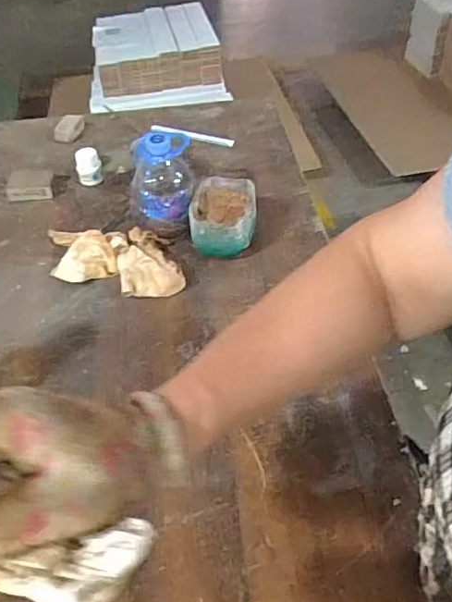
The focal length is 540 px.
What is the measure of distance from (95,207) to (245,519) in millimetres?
511

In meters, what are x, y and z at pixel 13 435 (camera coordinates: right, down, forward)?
(-0.092, 0.058, 0.233)

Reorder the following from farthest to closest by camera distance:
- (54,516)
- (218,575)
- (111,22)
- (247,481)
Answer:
(111,22) > (247,481) > (218,575) > (54,516)

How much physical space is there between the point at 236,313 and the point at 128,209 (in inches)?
10.24

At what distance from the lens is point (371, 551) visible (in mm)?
463

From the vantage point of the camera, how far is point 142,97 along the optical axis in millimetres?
1968

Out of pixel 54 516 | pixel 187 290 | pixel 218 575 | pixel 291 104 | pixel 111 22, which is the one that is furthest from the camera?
pixel 291 104

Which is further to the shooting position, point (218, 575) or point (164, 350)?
point (164, 350)

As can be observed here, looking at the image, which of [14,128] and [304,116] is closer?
[14,128]

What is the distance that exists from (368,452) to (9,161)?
72.6 centimetres

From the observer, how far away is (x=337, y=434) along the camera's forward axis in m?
0.532

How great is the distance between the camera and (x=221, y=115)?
97.1 centimetres

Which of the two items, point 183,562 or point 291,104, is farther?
point 291,104

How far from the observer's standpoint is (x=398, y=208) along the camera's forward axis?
1.176ft

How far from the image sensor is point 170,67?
1855 millimetres

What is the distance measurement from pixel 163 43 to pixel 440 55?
110.7cm

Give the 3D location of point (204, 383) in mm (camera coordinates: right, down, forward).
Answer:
(-12, 48, 314)

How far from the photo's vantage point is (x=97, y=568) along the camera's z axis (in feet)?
0.795

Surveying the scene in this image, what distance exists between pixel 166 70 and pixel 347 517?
1740mm

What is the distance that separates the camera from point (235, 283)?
0.683 meters

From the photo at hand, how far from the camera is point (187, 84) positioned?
6.456 feet

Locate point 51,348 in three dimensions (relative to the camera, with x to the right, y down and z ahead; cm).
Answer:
(-20.4, 5.5, 62.6)
